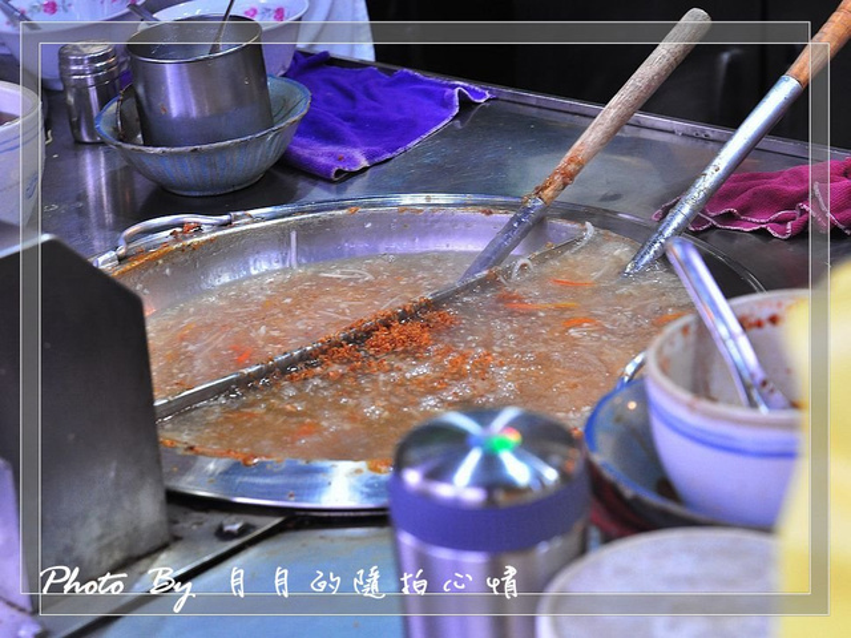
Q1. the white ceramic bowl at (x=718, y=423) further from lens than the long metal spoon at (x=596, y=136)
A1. no

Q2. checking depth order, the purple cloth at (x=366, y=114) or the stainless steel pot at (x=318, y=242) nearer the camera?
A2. The stainless steel pot is the nearer one.

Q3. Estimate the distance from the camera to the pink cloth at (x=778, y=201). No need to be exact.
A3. 1.6 m, roughly.

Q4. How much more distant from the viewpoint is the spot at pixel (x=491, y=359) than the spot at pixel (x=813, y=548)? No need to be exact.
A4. The spot at pixel (x=491, y=359) is 0.5 m farther back.

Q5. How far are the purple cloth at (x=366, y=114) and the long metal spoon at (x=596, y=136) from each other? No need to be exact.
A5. approx 0.4 m

